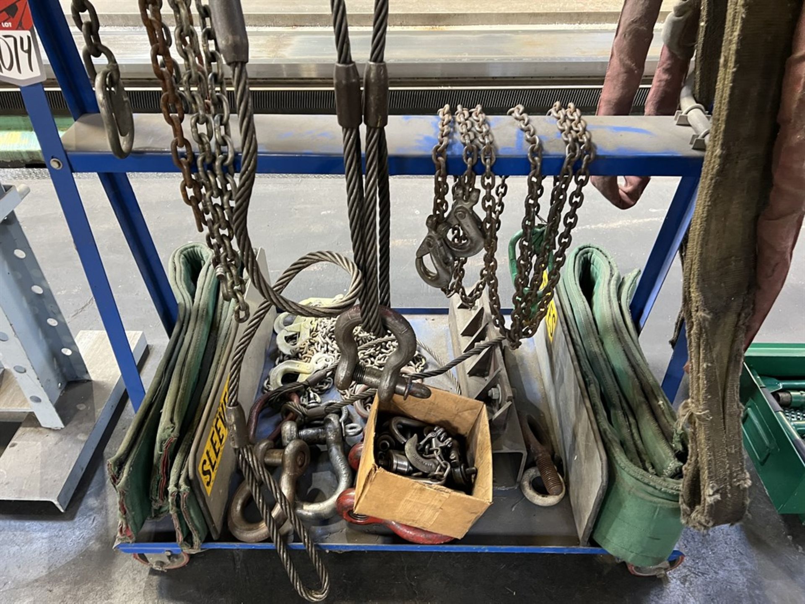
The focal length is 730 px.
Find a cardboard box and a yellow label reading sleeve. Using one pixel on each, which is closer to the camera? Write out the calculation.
Cardboard box: at (419, 494), depth ≈ 127.2 cm
Yellow label reading sleeve: at (214, 444), depth ≈ 140.6 cm
Comparison: 127.2 < 140.6
Closer to the camera: cardboard box
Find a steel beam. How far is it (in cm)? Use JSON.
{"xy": [405, 147], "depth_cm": 117.3}
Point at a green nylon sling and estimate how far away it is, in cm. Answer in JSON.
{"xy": [625, 412], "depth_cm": 137.7}
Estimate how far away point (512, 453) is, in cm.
153.9
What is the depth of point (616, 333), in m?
1.535
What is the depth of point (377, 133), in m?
1.046
